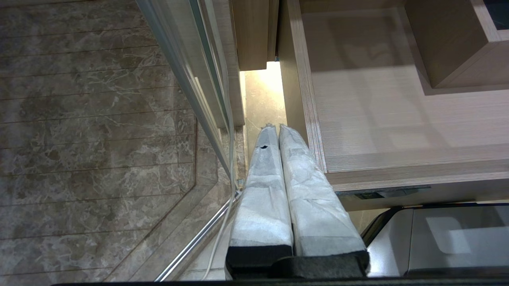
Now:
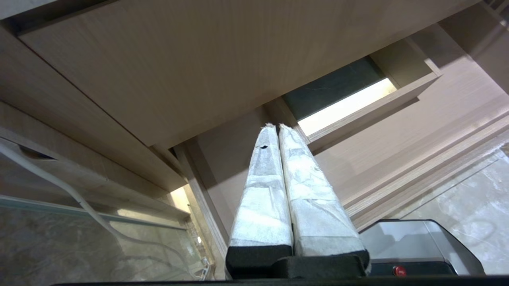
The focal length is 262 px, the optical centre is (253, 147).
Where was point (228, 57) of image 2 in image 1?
out of view
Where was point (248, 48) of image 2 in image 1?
out of view
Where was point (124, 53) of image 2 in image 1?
out of view
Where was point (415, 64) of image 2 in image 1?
out of view
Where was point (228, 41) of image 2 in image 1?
out of view
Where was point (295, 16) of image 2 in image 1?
out of view
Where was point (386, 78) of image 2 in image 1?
out of view
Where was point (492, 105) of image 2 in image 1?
out of view
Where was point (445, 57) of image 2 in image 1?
out of view
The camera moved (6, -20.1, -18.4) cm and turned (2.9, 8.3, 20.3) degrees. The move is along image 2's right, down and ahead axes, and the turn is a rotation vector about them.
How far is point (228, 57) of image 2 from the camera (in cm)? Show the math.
In image 1: out of view, so can't triangulate
Depth by eye: about 34.9 cm
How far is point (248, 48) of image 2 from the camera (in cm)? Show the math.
In image 1: out of view, so can't triangulate
Depth by eye: about 35.3 cm
